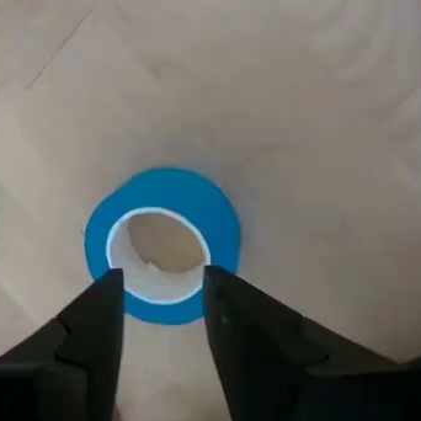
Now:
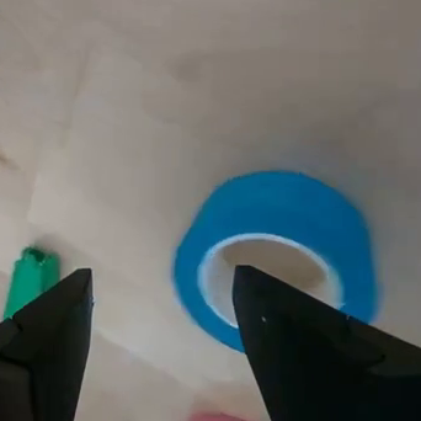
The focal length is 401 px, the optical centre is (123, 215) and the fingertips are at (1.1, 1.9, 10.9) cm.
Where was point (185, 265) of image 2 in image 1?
[97, 224]
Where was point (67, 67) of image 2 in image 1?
[62, 20]
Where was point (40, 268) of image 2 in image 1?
out of view
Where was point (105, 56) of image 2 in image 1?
[99, 26]
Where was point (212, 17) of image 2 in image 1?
[189, 34]
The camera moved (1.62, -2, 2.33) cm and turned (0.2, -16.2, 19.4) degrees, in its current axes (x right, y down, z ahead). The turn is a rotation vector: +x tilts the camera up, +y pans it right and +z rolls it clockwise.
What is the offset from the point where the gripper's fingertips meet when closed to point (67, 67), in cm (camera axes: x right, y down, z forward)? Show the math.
Match in image 1: (62, 20)
Lens distortion: small
With the camera's turn undone = (62, 20) rotated by (-0.2, 16.2, -19.4) degrees = (114, 38)
Disparity in x = 114 - 67 = 47 px
Pixels from centre = 114 - 123 = -9 px
Depth = (focal length · move right - pixels from centre · move ahead) / disparity = (401 · 1.62 - (-9) · 2.33) / 47 = (649.62 - (-20.97)) / 47 = 670.59 / 47 = 14.3 cm
Right of the camera = (x - centre x) · depth / focal length = (67 - 123) · 14.3 / 401 = -2.0 cm
Down from the camera = (y - centre y) · depth / focal length = (67 - 215) · 14.3 / 401 = -5.3 cm
Offset = (right, down, depth) - fingertips = (-2.0, -5.3, 14.3) - (1.1, 1.9, 10.9) = (-3.1, -7.2, 3.4) cm
If I closed now, would that point be between the fingertips? no
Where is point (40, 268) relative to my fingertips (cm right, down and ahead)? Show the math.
Match in image 1: out of view, so can't triangulate
Depth by eye ≈ 19.4 cm
Right of the camera = (x - centre x) · depth / focal length = (40 - 123) · 19.4 / 401 = -4.0 cm
Down from the camera = (y - centre y) · depth / focal length = (268 - 215) · 19.4 / 401 = 2.6 cm
Offset = (right, down, depth) - fingertips = (-4.0, 2.6, 19.4) - (1.1, 1.9, 10.9) = (-5.1, 0.7, 8.5) cm
If I closed now, would that point be between the fingertips? no
